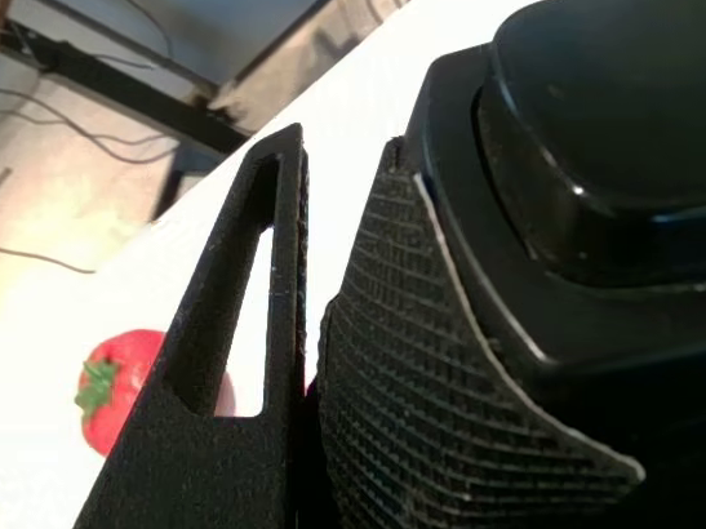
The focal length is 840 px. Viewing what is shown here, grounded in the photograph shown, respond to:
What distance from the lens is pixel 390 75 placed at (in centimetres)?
46.8

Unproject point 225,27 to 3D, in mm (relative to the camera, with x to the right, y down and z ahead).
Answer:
(-257, -487, 1691)

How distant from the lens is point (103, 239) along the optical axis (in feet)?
7.09

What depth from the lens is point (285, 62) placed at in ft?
5.81

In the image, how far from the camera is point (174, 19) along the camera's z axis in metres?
1.63

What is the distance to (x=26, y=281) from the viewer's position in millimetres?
2456

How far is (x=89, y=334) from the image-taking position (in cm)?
59.1

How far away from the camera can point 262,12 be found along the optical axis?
1688mm

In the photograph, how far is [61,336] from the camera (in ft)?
2.02

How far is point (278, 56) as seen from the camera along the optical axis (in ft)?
5.87

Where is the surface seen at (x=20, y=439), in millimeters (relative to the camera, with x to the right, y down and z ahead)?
(-241, 127, 614)

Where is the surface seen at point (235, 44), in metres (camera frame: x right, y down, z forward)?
(-0.242, -0.464, 1.740)
